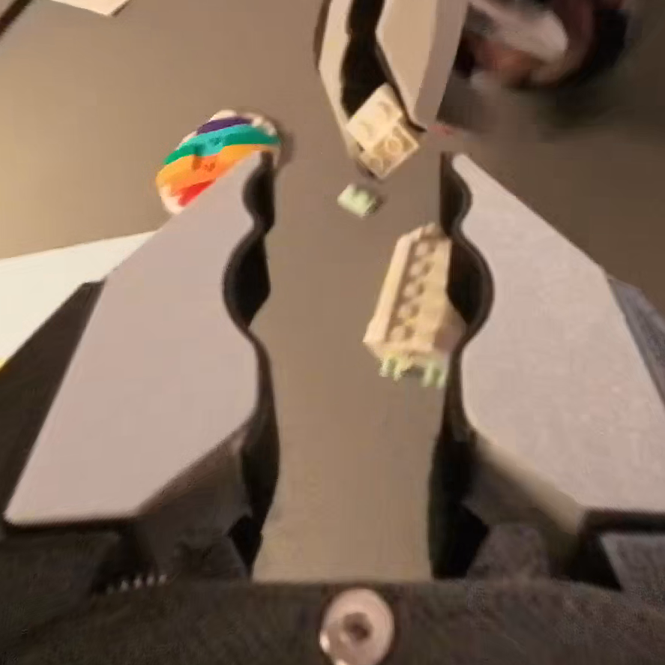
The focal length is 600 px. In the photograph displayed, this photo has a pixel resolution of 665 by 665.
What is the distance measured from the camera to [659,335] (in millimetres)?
84

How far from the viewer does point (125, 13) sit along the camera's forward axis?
15.34 inches

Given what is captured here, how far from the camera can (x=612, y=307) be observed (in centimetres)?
8.8

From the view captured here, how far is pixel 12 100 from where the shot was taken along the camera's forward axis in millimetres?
391

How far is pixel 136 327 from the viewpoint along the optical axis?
8.8cm

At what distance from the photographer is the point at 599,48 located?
0.211 metres

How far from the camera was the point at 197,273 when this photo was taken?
0.315ft

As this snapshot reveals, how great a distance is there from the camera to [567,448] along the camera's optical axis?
0.235ft

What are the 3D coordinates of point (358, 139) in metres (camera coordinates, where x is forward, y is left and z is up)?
(0.139, -0.007, 0.048)

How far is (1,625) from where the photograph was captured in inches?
2.42
